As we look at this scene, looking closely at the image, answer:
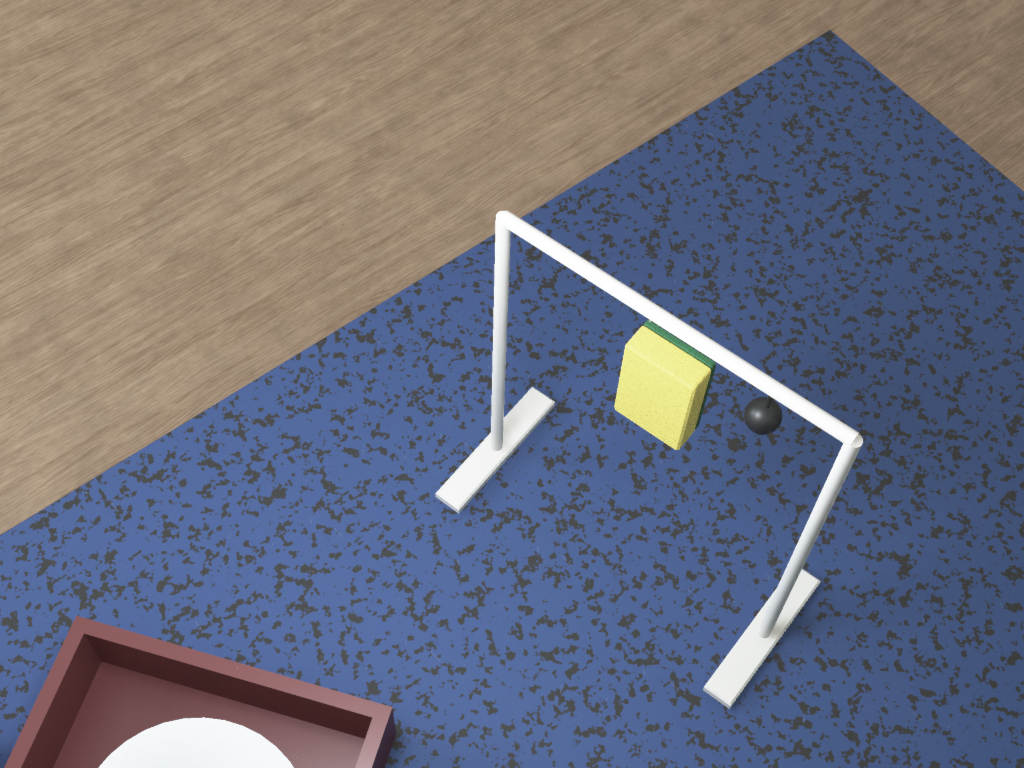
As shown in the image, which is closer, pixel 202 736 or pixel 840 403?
pixel 202 736

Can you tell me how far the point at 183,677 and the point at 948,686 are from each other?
0.716m

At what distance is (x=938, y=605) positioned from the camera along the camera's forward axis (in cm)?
140.5

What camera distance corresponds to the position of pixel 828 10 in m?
2.739

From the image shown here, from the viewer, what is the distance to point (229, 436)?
1483mm

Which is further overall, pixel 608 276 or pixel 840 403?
pixel 840 403

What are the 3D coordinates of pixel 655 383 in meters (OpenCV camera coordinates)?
(0.111, 0.000, 1.113)

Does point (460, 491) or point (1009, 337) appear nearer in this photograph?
point (460, 491)

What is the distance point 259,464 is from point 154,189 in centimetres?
115.1

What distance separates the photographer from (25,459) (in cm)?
220.4

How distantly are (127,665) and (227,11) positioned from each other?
167.5cm

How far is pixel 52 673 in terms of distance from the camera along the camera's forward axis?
1.271 meters

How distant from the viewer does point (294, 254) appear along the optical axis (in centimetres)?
241.5

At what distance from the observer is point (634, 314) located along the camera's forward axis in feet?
5.161

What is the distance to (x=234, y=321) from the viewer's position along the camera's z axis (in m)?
2.343

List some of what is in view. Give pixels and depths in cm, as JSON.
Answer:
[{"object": "sponge", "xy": [663, 384], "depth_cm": 110.7}]

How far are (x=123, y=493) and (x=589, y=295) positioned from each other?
1.762 ft

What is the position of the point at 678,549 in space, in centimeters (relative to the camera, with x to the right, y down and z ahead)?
(16.5, 16.4, 142.9)
